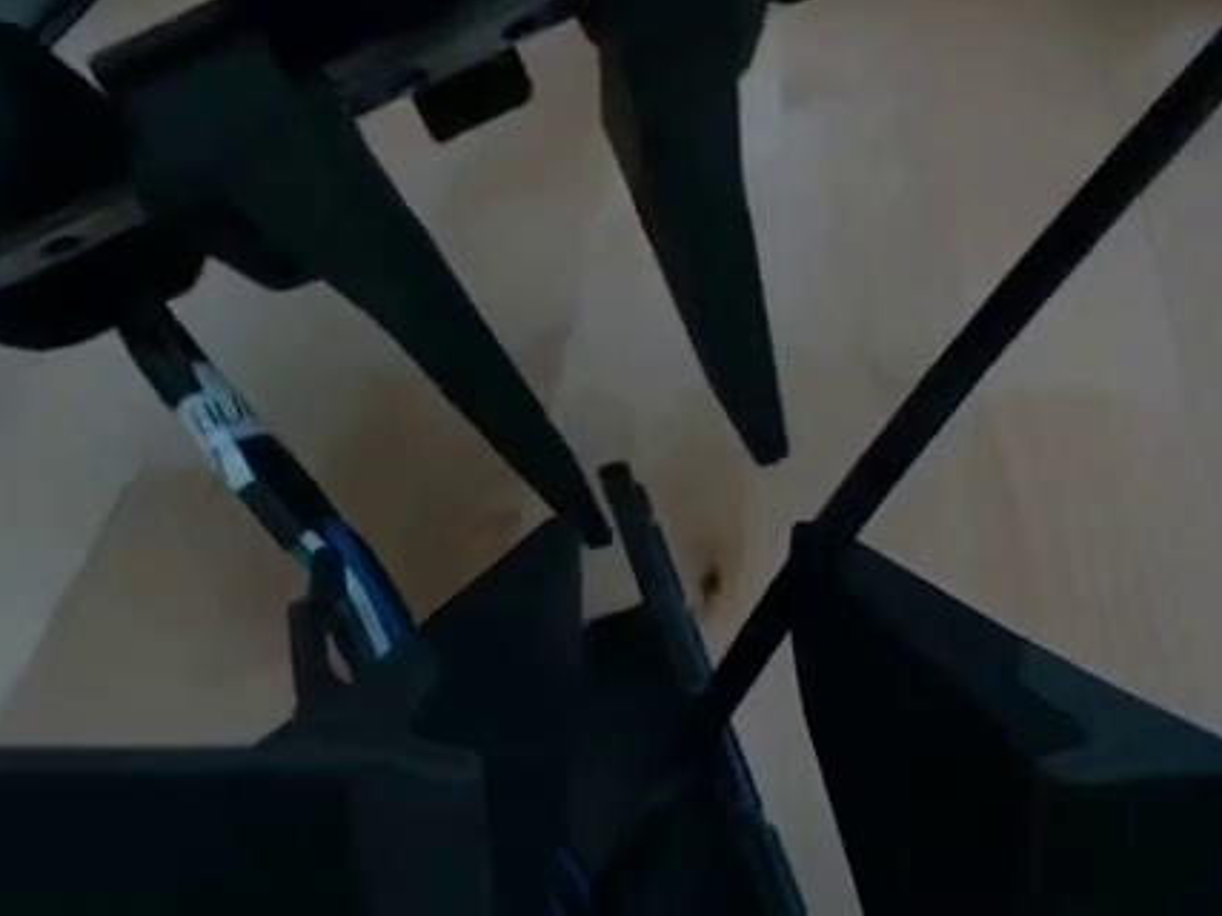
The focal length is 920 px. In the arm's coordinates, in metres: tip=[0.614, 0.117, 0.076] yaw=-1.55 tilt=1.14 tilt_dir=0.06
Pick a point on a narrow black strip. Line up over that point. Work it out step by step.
Narrow black strip: pixel (662, 591)
Spot straight below the gripper: (691, 732)
Offset right in the image ≈ -0.003 m
Offset up in the image ≈ 0.023 m
Image right, in the arm's axes = (cos(yaw), sin(yaw)) = (cos(-1.55), sin(-1.55)) = (0.021, -1.000)
Image up, in the arm's axes = (-sin(yaw), cos(yaw)) = (1.000, 0.021)
Move = offset right * image right + offset up * image up = -0.003 * (0.021, -1.000) + 0.023 * (1.000, 0.021) = (0.023, 0.003) m
New position = tip + move = (0.614, 0.117) + (0.023, 0.003) = (0.637, 0.120) m
Length of the move = sqrt(0.023^2 + 0.003^2) = 0.023 m
Lined up already (within 0.02 m)? 0.023 >= 0.02, so no
